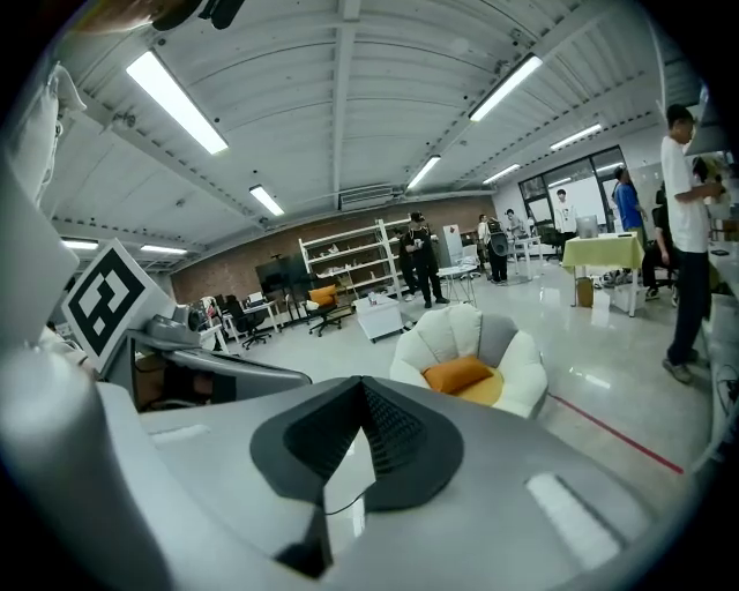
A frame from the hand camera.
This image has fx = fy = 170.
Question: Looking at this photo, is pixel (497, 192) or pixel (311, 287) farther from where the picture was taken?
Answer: Pixel (497, 192) is further away.

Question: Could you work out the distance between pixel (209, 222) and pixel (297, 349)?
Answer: Best guess: 3.37 meters.

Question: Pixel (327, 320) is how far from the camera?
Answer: Around 3.24 meters.

